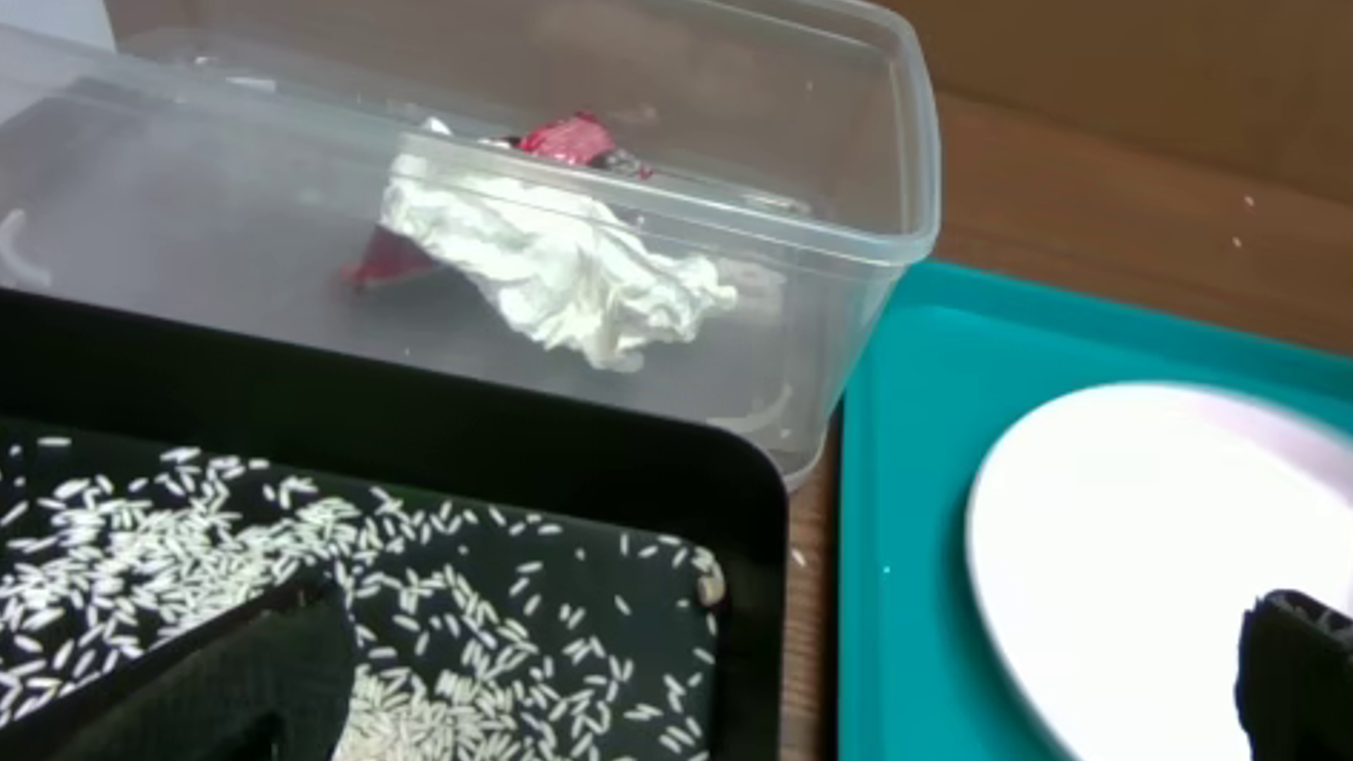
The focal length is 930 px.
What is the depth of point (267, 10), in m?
0.397
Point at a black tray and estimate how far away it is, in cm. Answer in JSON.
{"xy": [7, 353], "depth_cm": 24.7}
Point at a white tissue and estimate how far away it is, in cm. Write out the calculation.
Position in the image: (599, 296)
Endpoints: (392, 179), (694, 338)
Apparent size = sqrt((694 - 392)**2 + (338 - 179)**2) = 341 px
True size ~ 9.3 cm
Distance from the camera = focal length * true size / apparent size = 930 * 9.3 / 341 = 25.4 cm
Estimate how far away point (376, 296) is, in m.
0.277
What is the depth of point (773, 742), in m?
0.208
